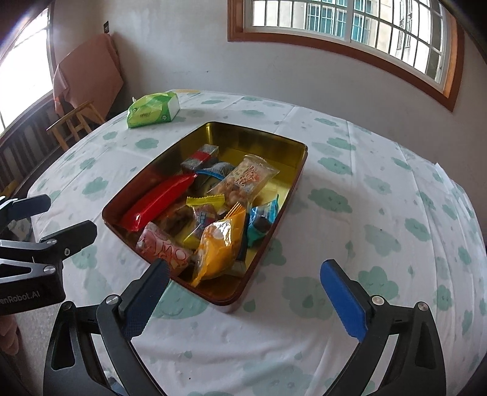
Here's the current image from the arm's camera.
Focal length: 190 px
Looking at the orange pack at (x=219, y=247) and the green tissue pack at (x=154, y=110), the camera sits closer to the orange pack.
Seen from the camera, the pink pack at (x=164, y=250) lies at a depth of 15.0 centimetres.
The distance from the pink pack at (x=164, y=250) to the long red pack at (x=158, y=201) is 6.6 centimetres.
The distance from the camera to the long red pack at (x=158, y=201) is 19.3 centimetres.
